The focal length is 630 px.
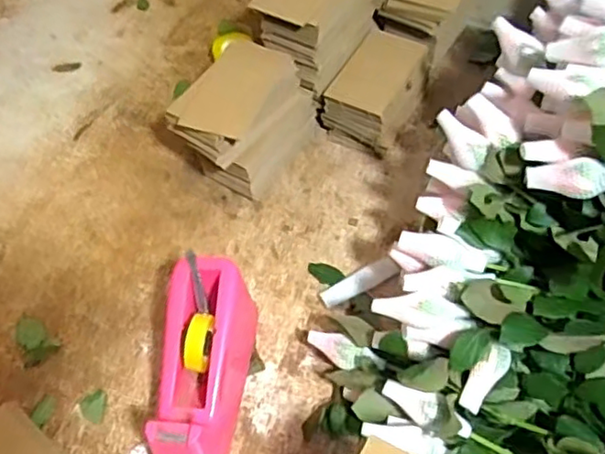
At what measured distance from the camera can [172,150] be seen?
843 mm

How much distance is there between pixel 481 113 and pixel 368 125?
0.203 metres

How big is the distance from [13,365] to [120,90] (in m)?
0.423

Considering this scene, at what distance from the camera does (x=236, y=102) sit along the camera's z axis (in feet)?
2.303

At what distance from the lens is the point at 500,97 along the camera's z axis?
635mm

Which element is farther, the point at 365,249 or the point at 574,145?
the point at 365,249

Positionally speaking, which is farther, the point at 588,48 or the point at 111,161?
the point at 111,161

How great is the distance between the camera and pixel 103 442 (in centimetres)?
62.9

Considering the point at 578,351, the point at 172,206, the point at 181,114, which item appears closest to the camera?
the point at 578,351

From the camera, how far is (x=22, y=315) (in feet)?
2.333

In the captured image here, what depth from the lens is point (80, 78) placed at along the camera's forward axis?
3.039 ft

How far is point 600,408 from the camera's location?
0.545m

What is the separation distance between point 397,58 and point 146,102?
360 millimetres

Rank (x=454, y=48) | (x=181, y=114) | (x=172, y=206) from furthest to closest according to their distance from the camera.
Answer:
(x=454, y=48)
(x=172, y=206)
(x=181, y=114)

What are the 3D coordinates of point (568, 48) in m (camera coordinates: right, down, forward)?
(0.230, -0.155, 0.542)

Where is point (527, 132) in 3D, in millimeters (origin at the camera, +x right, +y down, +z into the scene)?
(205, -86, 572)

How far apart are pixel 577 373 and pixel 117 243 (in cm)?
52.4

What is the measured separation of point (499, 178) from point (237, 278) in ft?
0.873

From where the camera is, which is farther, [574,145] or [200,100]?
[200,100]

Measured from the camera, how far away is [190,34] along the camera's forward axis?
98.3 centimetres

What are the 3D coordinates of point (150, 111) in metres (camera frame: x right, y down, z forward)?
(-0.214, -0.164, 0.888)

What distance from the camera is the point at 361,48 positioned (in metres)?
0.819

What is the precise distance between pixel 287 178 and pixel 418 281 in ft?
0.954
